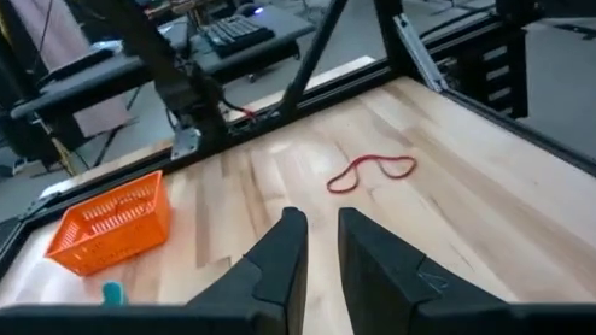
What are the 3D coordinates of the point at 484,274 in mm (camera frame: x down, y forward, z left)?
(87, 326, -153)

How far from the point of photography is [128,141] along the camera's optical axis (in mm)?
3444

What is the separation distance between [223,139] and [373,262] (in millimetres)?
634

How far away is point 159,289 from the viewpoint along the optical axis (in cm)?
44.1

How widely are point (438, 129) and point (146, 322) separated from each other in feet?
1.748

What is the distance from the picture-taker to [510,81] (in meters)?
0.747

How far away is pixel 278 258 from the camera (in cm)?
7.5

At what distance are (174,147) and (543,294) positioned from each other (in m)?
0.601

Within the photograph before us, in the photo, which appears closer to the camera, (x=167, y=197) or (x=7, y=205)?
(x=167, y=197)

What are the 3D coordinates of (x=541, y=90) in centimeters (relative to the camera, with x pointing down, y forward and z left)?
(-42.4, 217.0, -134.2)

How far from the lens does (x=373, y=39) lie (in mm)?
3029

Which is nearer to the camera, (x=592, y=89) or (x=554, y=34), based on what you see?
(x=592, y=89)

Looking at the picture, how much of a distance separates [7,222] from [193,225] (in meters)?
3.256

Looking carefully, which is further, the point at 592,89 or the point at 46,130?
the point at 592,89

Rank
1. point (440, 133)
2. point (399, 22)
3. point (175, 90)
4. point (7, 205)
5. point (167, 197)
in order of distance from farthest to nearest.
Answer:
1. point (7, 205)
2. point (399, 22)
3. point (175, 90)
4. point (167, 197)
5. point (440, 133)

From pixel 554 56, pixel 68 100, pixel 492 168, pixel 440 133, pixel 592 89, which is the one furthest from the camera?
pixel 554 56

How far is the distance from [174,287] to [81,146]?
3.911 m

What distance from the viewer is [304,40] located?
1024 millimetres

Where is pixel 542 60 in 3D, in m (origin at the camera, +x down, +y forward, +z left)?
(-0.669, 2.449, -1.526)

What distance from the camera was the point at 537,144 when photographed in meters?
0.438

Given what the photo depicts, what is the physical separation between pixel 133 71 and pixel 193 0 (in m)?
3.225

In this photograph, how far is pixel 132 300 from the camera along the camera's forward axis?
441 mm

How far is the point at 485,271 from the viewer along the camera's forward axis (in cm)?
32.7
